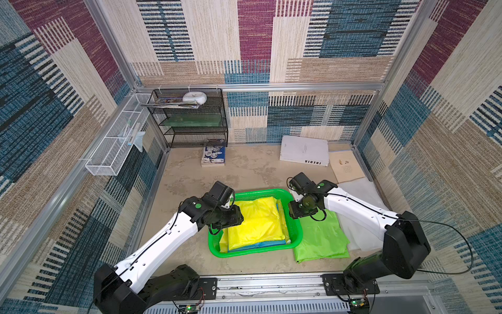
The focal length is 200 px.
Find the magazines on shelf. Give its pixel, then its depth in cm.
(175, 102), 94.7 cm
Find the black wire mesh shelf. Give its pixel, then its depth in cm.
(194, 116), 108.5 cm
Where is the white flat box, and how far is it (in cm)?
(316, 151), 113.4 cm
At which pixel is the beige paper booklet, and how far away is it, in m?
(346, 166), 1.112 m
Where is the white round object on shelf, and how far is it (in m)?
(200, 97), 0.902 m
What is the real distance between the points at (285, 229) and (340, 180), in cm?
41.6
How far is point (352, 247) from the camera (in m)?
0.832
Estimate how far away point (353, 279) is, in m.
0.654
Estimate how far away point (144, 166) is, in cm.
103.9
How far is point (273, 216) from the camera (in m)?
0.860
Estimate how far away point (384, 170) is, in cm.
100.7
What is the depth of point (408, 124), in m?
0.843
